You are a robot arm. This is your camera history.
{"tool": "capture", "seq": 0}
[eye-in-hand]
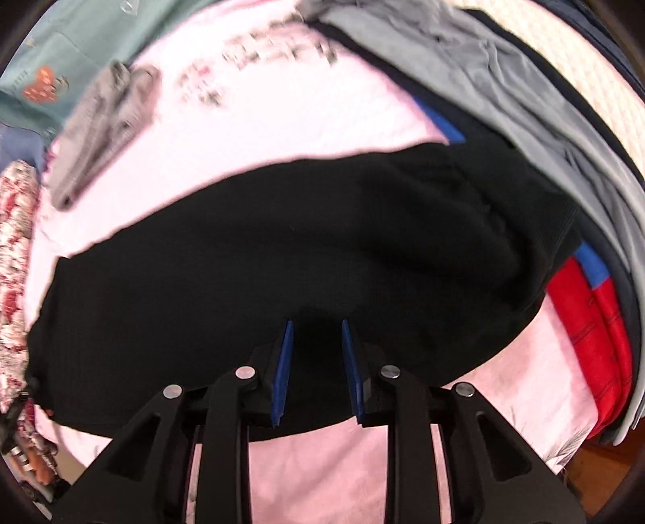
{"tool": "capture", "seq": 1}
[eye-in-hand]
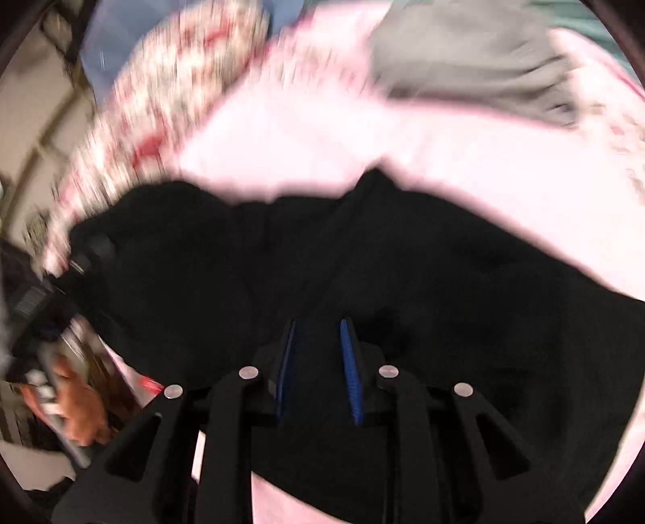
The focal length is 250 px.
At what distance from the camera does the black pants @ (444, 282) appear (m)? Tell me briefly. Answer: It's about 0.164m away.
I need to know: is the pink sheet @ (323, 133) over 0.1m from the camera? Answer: yep
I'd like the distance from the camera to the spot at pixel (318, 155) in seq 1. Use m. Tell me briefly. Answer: 0.270m, roughly.
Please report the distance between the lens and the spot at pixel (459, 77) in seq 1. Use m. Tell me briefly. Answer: I'd estimate 0.159m.
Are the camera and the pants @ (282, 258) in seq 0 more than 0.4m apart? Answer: nope
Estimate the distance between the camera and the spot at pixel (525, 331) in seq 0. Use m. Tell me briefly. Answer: Its depth is about 0.113m.
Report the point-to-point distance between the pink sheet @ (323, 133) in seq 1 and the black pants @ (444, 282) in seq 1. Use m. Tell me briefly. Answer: roughly 0.227m
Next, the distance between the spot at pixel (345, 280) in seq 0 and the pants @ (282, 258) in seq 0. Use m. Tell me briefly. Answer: I get 0.041m.
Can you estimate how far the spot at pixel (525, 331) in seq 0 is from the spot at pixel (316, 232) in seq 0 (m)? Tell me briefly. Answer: It's about 0.149m.
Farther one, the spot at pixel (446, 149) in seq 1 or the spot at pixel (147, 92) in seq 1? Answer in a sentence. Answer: The more distant is the spot at pixel (147, 92) in seq 1.
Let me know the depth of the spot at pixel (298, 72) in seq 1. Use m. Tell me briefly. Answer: Estimated at 0.349m.
